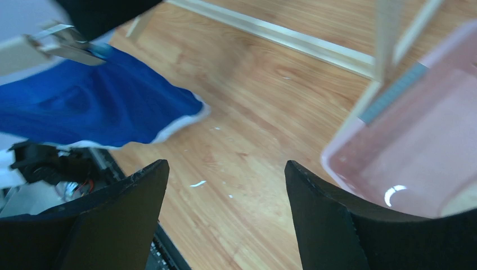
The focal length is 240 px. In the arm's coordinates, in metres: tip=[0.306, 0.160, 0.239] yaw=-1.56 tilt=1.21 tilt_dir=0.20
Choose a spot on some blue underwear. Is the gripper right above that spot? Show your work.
Blue underwear: at (95, 112)
Where the gripper would land: (307, 189)
Gap right in the picture ~ -0.234 m
Gap up in the picture ~ 0.098 m
Picture right, in the arm's axes = (cos(yaw), sin(yaw)) = (cos(-1.56), sin(-1.56)) = (0.011, -1.000)
Picture up, in the arm's axes = (-sin(yaw), cos(yaw)) = (1.000, 0.011)
Move = gap right * picture right + gap up * picture up = -0.234 * (0.011, -1.000) + 0.098 * (1.000, 0.011) = (0.095, 0.235) m
New position = tip + move = (0.306, 0.160) + (0.095, 0.235) = (0.401, 0.395) m
Distance to move = sqrt(0.095**2 + 0.235**2) = 0.253 m
Lined up (within 0.02 m)? 0.253 >= 0.02, so no
